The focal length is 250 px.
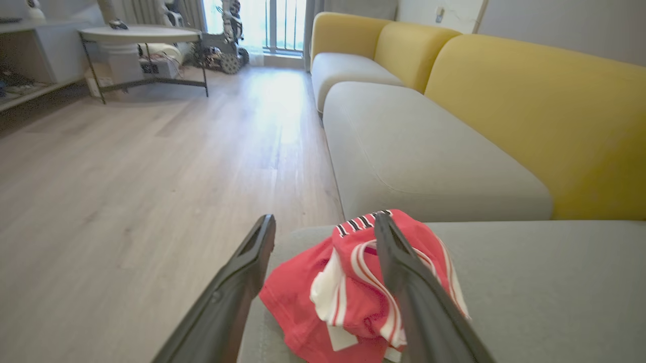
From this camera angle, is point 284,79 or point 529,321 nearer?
point 529,321

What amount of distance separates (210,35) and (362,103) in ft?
8.16

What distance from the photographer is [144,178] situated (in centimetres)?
112.0

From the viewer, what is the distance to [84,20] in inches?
79.42

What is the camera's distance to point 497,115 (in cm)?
96.1

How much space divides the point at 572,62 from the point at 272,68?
3091 millimetres

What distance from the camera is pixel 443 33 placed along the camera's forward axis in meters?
1.49

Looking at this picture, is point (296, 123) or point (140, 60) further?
point (140, 60)

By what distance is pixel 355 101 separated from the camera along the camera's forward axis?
3.824 feet

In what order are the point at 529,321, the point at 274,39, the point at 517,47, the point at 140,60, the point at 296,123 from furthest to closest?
the point at 274,39
the point at 140,60
the point at 296,123
the point at 517,47
the point at 529,321

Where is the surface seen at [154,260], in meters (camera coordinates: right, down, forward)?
(-0.526, 0.253, 0.778)

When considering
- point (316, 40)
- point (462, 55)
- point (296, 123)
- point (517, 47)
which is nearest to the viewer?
point (517, 47)

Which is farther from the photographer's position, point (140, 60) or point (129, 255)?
point (140, 60)

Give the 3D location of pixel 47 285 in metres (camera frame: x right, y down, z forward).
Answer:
(-0.780, 0.298, 0.676)

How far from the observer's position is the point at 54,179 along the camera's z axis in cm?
105.6

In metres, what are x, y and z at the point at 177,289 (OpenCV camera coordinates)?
(-0.414, 0.312, 0.712)

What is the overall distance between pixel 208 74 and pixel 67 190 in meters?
2.07

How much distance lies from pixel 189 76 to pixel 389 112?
2.38 meters

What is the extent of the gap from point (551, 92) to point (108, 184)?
5.545 feet

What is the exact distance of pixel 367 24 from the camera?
2418 millimetres

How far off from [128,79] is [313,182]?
1.80 meters

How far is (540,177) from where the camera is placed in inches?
29.89

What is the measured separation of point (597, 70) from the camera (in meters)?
0.67
